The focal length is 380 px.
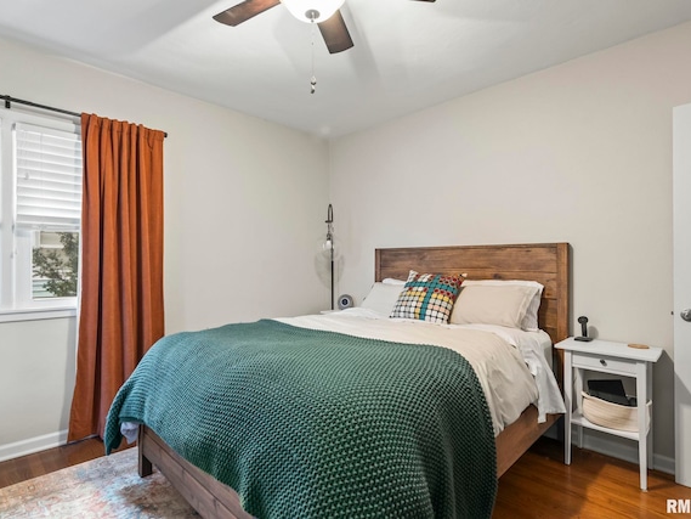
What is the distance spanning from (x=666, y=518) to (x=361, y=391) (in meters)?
1.71

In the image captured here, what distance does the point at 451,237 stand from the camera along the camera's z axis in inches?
127

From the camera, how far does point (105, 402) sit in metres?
2.51

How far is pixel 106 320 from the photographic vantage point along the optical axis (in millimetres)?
2520

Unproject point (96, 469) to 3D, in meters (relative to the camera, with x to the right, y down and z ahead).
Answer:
(-1.43, 1.20, 2.15)

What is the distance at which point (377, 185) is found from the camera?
3802mm

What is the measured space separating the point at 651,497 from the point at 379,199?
2824mm

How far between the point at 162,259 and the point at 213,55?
58.8 inches

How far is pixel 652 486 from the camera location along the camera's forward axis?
80.6 inches

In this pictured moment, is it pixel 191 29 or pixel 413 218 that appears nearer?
pixel 191 29

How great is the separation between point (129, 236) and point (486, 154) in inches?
108

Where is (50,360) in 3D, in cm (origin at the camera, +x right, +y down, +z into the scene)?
(-195, 67, 247)

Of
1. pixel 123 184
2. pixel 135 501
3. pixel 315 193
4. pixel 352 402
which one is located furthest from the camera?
pixel 315 193

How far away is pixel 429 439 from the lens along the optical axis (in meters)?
1.22

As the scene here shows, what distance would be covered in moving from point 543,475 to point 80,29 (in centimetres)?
368

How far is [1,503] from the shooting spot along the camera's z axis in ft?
6.03

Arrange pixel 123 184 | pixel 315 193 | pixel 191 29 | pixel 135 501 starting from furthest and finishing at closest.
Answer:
pixel 315 193
pixel 123 184
pixel 191 29
pixel 135 501

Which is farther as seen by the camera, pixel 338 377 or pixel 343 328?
pixel 343 328

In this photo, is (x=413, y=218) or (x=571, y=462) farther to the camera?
(x=413, y=218)

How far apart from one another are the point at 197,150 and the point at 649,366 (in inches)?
137

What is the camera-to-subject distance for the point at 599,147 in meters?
2.49

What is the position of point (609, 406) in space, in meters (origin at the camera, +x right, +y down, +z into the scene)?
(1.44, 0.80, 2.12)

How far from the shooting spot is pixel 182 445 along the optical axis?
4.93ft
